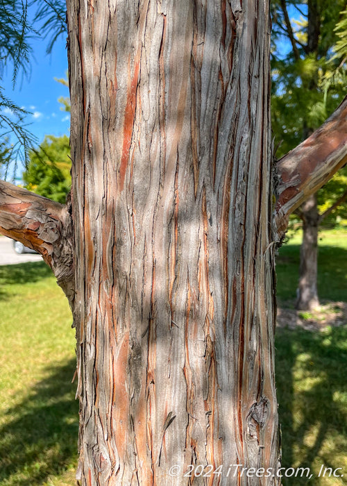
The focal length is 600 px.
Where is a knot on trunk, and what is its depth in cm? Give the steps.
Position in the image: (257, 417)
Opposite edges: (250, 438), (265, 396)
Size in the image = √((265 - 250)² + (438 - 396)²) = 45 px
Real size ≈ 6.0 cm
Distance from the camera = focal length × real size / size in the image = 600 × 6.0 / 45 = 80.0 cm
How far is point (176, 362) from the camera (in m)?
0.789
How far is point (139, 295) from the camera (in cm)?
79.4
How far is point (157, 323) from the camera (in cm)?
79.2
